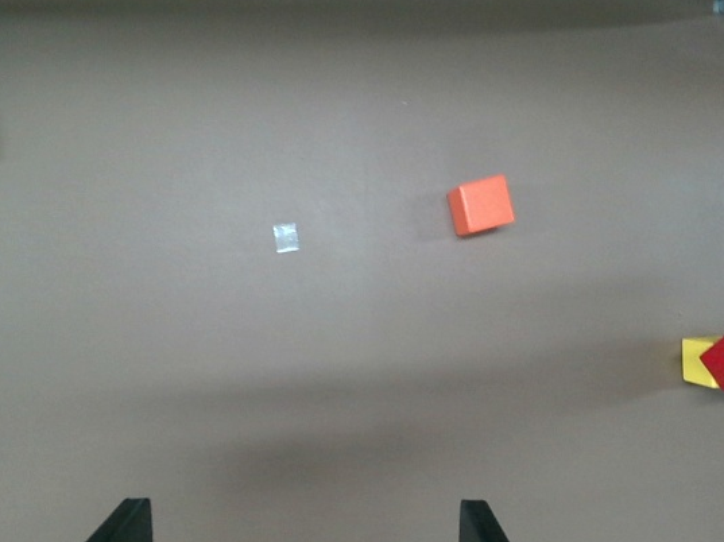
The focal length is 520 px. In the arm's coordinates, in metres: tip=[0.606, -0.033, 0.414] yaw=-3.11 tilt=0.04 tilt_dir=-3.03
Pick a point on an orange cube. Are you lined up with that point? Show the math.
Orange cube: at (481, 205)
Where the gripper would land: (314, 339)
Offset right in the image ≈ 0.175 m
Offset up in the image ≈ 0.139 m
Image right, in the arm's axes = (cos(yaw), sin(yaw)) = (cos(-3.11), sin(-3.11)) = (-1.000, -0.032)
Image up, in the arm's axes = (-sin(yaw), cos(yaw)) = (0.032, -1.000)
Move = offset right × image right + offset up × image up = 0.175 × (-1.000, -0.032) + 0.139 × (0.032, -1.000) = (-0.171, -0.145) m
New position = tip + move = (0.606, -0.033) + (-0.171, -0.145) = (0.435, -0.178) m
Length of the move = √((-0.171)² + (-0.145)²) = 0.224 m
Lined up (within 0.02 m)? 0.224 ≥ 0.02, so no
